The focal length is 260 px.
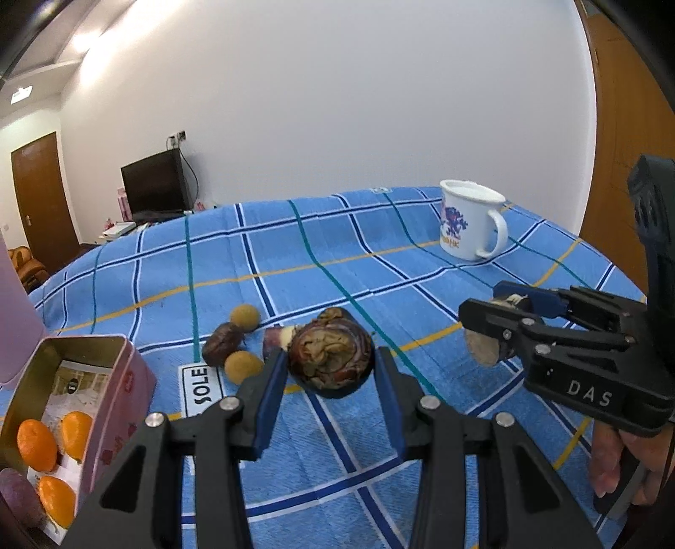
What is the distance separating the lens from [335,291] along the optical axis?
269 millimetres

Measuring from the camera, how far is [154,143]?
4.491ft

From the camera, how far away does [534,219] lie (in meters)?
0.337

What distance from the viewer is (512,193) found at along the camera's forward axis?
0.990 metres

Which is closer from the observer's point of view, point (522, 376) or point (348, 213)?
point (522, 376)

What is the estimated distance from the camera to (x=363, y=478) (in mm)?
116

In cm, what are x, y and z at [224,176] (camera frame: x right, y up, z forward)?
(-66.6, 70.5, 140.6)

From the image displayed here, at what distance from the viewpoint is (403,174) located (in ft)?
3.742

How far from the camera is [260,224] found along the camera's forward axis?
332mm

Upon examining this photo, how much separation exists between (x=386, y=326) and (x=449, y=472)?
0.178 metres

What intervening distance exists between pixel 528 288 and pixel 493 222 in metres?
0.185

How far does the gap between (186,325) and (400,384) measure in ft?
0.724

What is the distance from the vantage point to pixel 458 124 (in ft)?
2.981

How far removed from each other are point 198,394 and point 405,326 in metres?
0.180

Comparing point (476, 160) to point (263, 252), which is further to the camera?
point (476, 160)

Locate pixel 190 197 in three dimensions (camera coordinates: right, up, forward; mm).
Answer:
(-966, 628, 1508)

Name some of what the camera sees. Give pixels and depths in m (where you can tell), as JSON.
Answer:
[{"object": "open pink tin", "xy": [106, 393]}, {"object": "dark passion fruit", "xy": [222, 349], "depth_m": 0.174}, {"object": "purple fruit", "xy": [17, 494]}]

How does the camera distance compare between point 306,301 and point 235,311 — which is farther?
point 306,301
